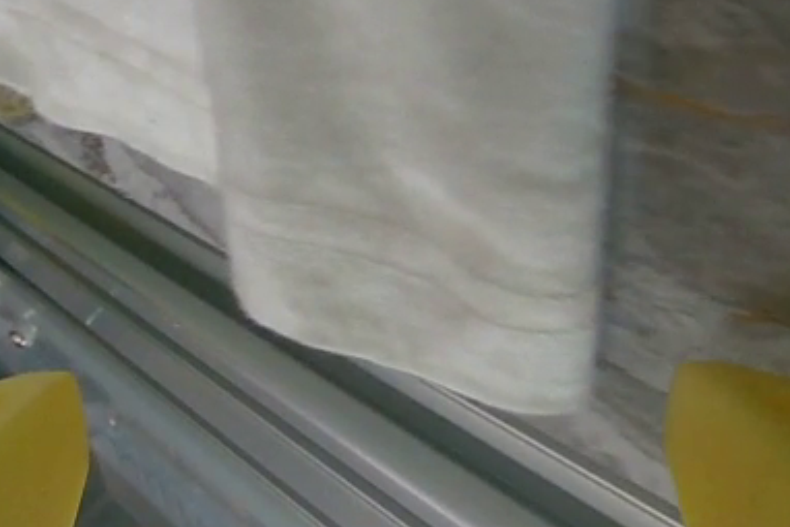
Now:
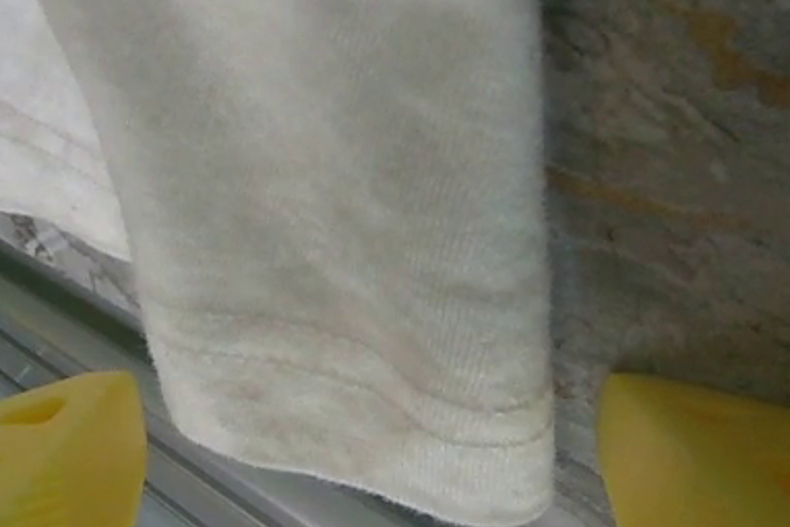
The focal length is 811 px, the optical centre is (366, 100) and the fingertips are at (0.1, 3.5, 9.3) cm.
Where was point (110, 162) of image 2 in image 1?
[207, 60]
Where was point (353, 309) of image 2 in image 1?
[419, 205]
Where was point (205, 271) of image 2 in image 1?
[288, 164]
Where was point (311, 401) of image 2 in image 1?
[373, 291]
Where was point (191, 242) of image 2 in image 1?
[277, 136]
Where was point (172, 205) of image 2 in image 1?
[262, 101]
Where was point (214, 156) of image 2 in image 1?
[304, 58]
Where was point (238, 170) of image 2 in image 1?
[325, 74]
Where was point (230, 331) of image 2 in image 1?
[305, 221]
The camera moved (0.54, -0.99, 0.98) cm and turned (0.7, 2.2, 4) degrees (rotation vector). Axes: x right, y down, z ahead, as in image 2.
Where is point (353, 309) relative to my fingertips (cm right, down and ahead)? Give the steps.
Match in image 1: (419, 205)
Lens distortion: small
Corrected for the turn = (419, 205) rotated by (-0.7, -2.2, -4) degrees = (395, 212)
Parallax in y = 212 - 309 = -97 px
Pixels from centre = 212 - 100 = 112 px
Depth = (focal length × move down - pixels from centre × move ahead) / parallax = (811 × (-0.99) - 112 × 0.98) / (-97) = (-802.89 - 109.76) / (-97) = -912.65 / (-97) = 9.4 cm
Right of the camera = (x - centre x) × depth / focal length = (353 - 366) × 9.4 / 811 = -0.2 cm
Down from the camera = (y - centre y) × depth / focal length = (309 - 100) × 9.4 / 811 = 2.4 cm
From the fingertips = (right, down, depth) - fingertips = (-0.2, 2.4, 9.4) - (0.1, 3.5, 9.3) = (-0.3, -1.1, 0.1) cm
Is that point where the fingertips would close? maybe
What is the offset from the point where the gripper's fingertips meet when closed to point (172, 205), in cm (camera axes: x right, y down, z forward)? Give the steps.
Match in image 1: (262, 101)
Lens distortion: small
Corrected for the turn = (262, 101) rotated by (-0.7, -2.2, -4) degrees = (231, 119)
Parallax in y = 119 - 205 = -86 px
Pixels from centre = 119 - 100 = 19 px
Depth = (focal length × move down - pixels from centre × move ahead) / parallax = (811 × (-0.99) - 19 × 0.98) / (-86) = (-802.89 - 18.62) / (-86) = -821.51 / (-86) = 9.6 cm
Right of the camera = (x - centre x) × depth / focal length = (172 - 366) × 9.6 / 811 = -2.3 cm
Down from the camera = (y - centre y) × depth / focal length = (205 - 100) × 9.6 / 811 = 1.2 cm
From the fingertips = (right, down, depth) - fingertips = (-2.3, 1.2, 9.6) - (0.1, 3.5, 9.3) = (-2.4, -2.3, 0.3) cm
Is that point where the fingertips would close? no
